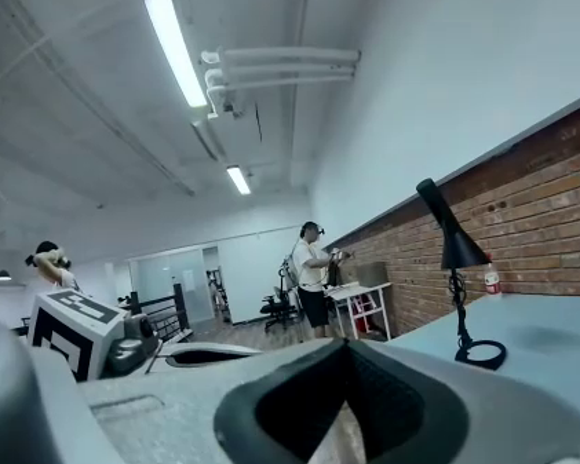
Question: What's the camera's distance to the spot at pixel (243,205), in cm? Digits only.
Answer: 502.1

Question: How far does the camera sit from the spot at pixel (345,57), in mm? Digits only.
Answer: 1459

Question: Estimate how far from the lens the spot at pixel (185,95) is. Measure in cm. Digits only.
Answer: 180.0

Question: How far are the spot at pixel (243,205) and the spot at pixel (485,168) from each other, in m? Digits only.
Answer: 4.785

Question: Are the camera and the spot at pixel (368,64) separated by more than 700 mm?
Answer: Yep.

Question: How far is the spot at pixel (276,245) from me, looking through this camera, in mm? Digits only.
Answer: 4869

